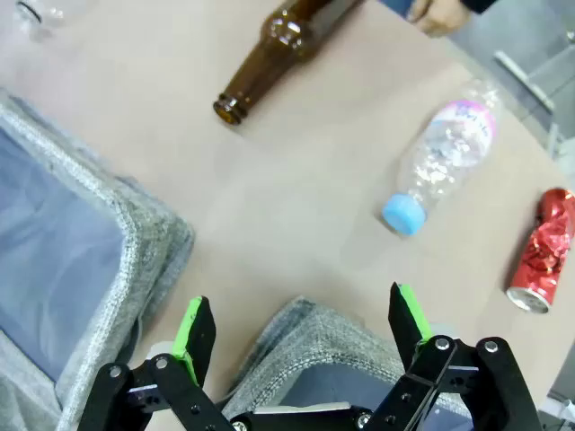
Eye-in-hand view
What distance separates the dented red can seen at [541, 250] from the blue cap seen at [404, 214]? Tell me briefly.
Answer:
~163 millimetres
In this picture, how far from the camera is the spot at [198, 105]? Answer in a sentence.
Answer:
It's roughly 253 millimetres from the lens.
i need the depth for the dented red can seen at [541, 250]
Tell me briefly.
Answer:
Looks like 246 millimetres.
